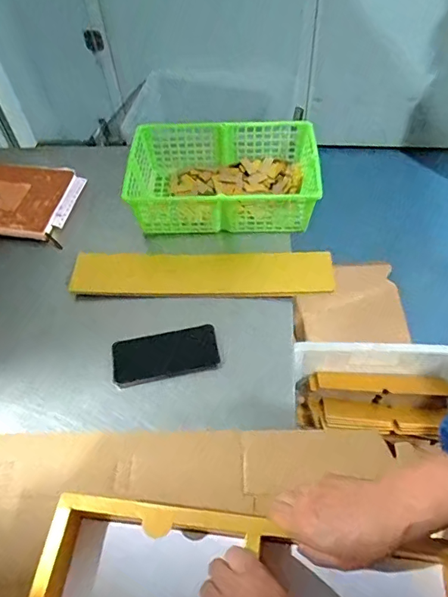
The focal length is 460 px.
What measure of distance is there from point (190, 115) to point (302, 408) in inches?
58.24

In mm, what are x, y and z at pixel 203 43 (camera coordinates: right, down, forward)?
(-80, -999, 1795)

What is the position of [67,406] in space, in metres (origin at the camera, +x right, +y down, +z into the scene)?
(-0.225, 0.154, 0.658)

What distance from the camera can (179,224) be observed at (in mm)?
809

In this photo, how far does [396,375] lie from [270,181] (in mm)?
698

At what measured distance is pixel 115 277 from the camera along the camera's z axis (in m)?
0.765

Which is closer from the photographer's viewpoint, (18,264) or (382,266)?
(18,264)

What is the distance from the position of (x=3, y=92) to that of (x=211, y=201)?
57.50 inches

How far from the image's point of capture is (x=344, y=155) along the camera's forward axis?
1800 mm

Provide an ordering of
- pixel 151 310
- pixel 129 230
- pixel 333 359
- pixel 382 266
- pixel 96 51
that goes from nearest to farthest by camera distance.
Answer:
pixel 151 310 < pixel 129 230 < pixel 333 359 < pixel 382 266 < pixel 96 51

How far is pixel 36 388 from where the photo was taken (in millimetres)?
693

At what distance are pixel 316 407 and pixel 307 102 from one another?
131.5cm

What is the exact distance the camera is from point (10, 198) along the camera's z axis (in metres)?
0.872

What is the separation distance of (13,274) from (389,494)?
0.691 meters

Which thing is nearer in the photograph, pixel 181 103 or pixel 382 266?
pixel 382 266

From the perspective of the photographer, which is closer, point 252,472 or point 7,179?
point 252,472

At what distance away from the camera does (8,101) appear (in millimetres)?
1803

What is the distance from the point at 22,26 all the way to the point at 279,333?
1555 millimetres

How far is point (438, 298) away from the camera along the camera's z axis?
1.633 meters

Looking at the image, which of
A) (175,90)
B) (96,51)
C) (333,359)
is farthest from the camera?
(175,90)

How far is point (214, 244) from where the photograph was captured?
841mm

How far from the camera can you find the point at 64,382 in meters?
0.692

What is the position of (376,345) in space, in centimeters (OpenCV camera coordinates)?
(40.8, 12.7, 122.8)
